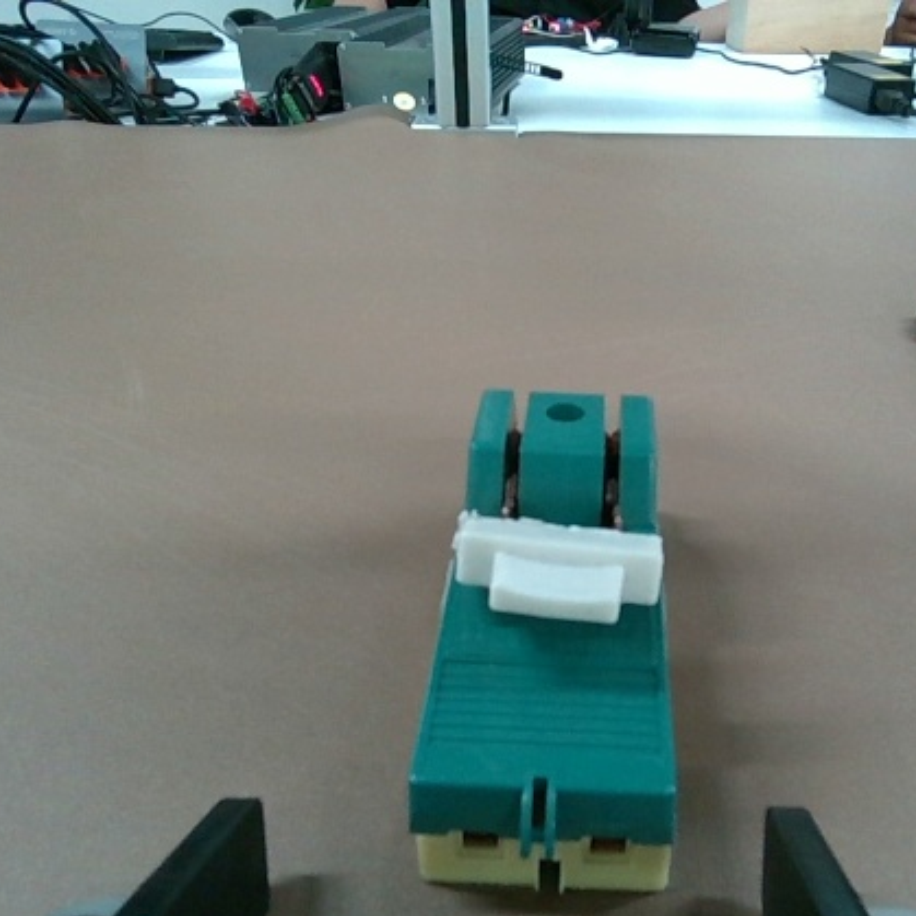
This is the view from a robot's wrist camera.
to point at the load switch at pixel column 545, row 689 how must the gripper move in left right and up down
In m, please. 0.007 right / 0.036 up
